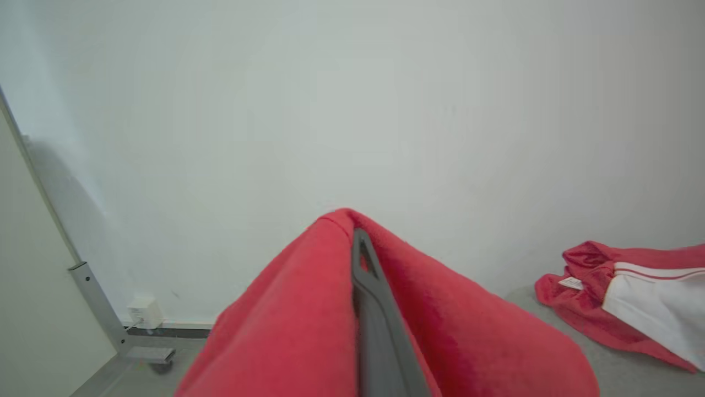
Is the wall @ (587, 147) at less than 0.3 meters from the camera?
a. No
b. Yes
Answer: a.
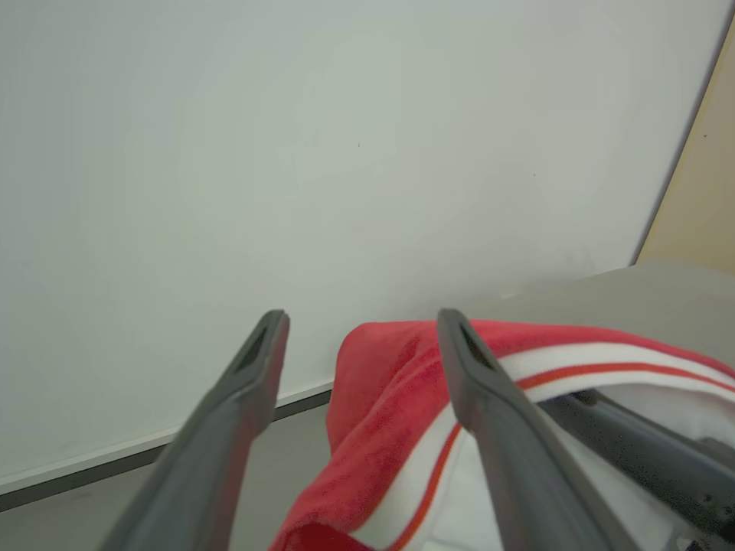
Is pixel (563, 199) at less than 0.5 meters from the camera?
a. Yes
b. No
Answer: b.
